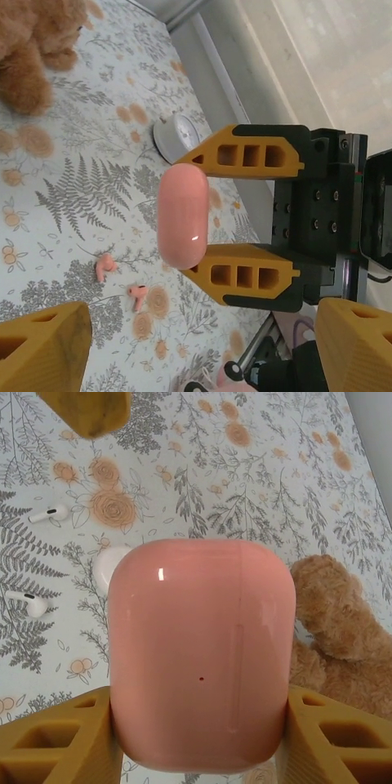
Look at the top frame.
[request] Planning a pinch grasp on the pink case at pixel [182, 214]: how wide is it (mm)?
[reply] 20 mm or so.
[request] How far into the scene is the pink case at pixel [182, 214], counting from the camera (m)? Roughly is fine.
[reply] About 0.12 m.
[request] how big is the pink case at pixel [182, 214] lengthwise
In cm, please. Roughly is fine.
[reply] It comes to about 4 cm.
